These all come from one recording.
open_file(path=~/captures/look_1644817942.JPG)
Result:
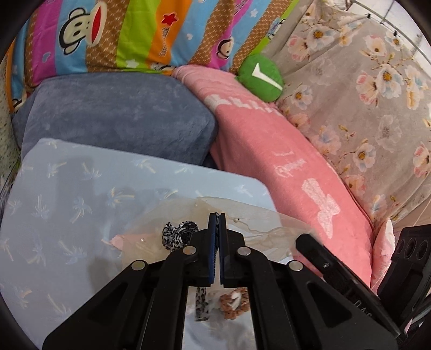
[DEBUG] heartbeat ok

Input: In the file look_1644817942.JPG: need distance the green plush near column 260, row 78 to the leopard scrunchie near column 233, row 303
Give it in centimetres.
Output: 114.5cm
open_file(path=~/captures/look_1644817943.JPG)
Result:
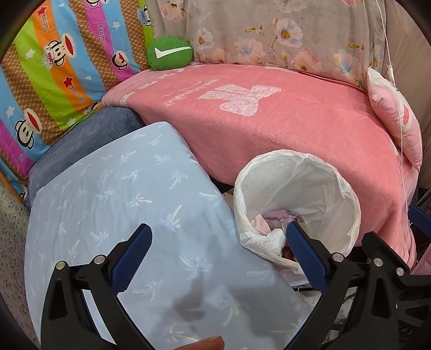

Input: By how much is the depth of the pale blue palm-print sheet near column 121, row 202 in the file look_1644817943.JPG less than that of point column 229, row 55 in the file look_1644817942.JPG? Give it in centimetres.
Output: 48.4cm
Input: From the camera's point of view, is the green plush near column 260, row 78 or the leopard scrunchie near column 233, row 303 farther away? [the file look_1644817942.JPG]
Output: the green plush
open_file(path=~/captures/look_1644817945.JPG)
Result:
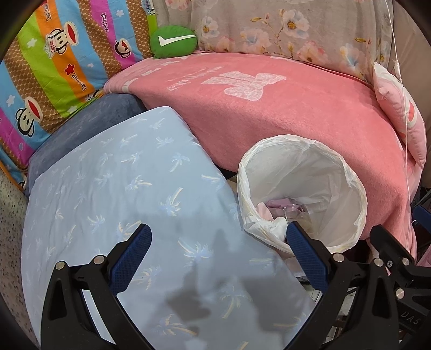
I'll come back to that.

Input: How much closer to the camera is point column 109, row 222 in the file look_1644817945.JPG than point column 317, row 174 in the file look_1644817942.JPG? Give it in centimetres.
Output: 44.5cm
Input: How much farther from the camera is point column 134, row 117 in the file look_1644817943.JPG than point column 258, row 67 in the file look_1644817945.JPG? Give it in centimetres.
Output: 13.2cm
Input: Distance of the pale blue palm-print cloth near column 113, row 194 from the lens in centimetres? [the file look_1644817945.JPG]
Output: 28.0cm
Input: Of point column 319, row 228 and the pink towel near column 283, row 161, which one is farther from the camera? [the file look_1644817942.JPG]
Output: the pink towel near column 283, row 161
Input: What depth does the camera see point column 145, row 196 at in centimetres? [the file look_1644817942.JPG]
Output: 28.8cm
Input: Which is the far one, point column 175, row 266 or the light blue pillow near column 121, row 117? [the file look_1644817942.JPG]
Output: the light blue pillow near column 121, row 117
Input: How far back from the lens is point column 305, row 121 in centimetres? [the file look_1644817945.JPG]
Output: 31.9cm
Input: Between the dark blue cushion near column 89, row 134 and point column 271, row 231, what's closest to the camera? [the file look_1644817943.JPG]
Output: point column 271, row 231
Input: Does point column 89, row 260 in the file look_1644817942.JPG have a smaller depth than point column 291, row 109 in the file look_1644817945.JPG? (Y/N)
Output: Y
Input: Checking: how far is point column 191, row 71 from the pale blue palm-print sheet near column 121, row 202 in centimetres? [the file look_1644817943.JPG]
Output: 84.3cm
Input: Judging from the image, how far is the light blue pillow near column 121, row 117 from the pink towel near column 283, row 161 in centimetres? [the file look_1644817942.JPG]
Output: 54.3cm
